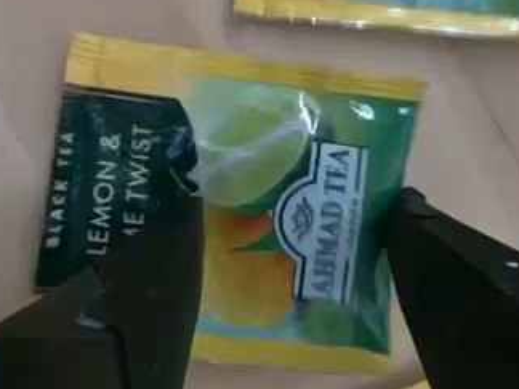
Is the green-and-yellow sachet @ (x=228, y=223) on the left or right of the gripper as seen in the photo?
Left.
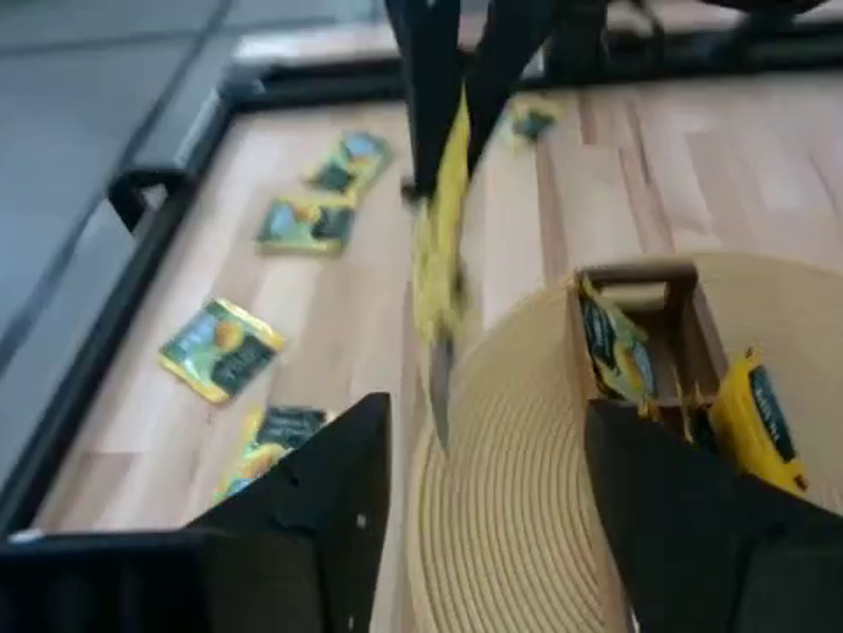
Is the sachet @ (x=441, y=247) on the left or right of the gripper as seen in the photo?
Left.
